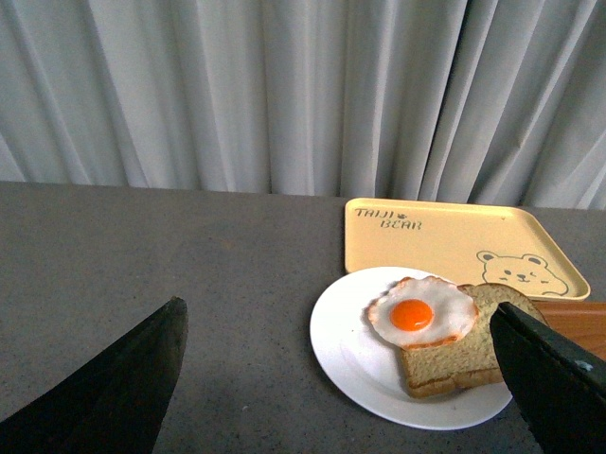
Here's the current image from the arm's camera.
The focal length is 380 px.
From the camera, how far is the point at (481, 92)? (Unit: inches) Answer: around 22.1 inches
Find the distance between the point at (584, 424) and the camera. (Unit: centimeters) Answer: around 7.0 centimeters
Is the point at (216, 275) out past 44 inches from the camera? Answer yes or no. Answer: no
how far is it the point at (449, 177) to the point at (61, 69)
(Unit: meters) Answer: around 0.669 meters
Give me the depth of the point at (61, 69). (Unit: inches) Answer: around 23.8 inches
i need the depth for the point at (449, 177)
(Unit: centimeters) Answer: around 65.4 centimeters
